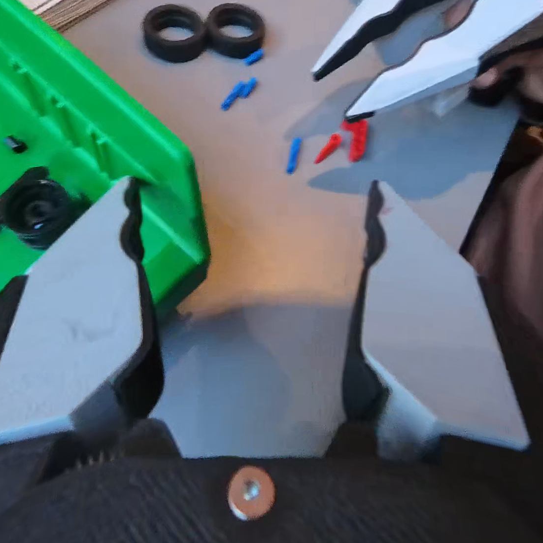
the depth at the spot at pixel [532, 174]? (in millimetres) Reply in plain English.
In this image, the depth of the spot at pixel [532, 174] is roughly 243 mm.
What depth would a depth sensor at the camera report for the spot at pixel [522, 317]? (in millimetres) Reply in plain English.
The spot at pixel [522, 317] has a depth from the camera of 197 mm.
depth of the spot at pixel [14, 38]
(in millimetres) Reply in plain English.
The spot at pixel [14, 38] lies at roughly 137 mm from the camera.
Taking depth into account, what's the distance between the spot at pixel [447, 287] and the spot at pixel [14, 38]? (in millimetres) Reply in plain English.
The spot at pixel [447, 287] and the spot at pixel [14, 38] are 171 mm apart.
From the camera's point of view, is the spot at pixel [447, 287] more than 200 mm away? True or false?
false
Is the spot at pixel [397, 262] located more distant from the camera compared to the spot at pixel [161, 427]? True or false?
true
